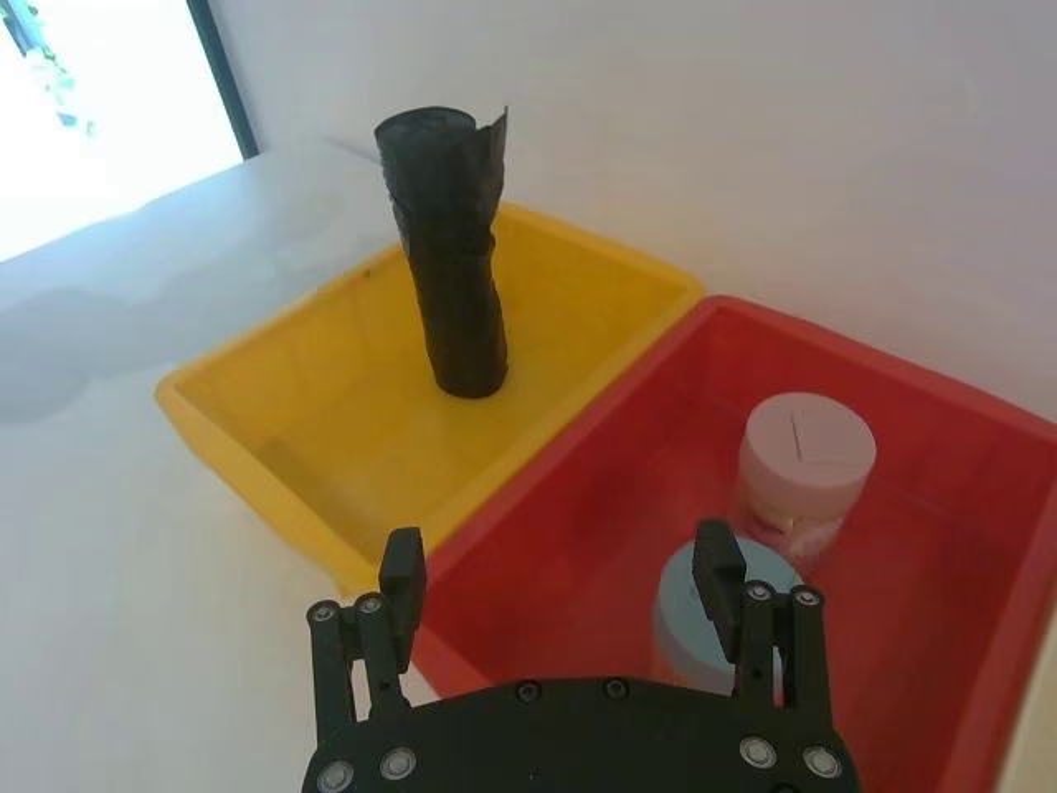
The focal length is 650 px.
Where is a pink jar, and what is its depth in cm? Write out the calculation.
Pixel: (810, 450)
Opposite edges: (742, 442), (852, 506)
Span in the image = √((852 − 742)² + (506 − 442)²) = 127 px
Physical span ≈ 4.7 cm
Depth = focal length × physical span ÷ span in the image = 650 × 4.7 ÷ 127 = 24.1 cm
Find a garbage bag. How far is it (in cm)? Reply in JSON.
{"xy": [441, 164], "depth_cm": 27.7}
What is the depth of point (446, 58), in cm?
47.7
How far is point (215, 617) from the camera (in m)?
0.315
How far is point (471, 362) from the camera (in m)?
0.379
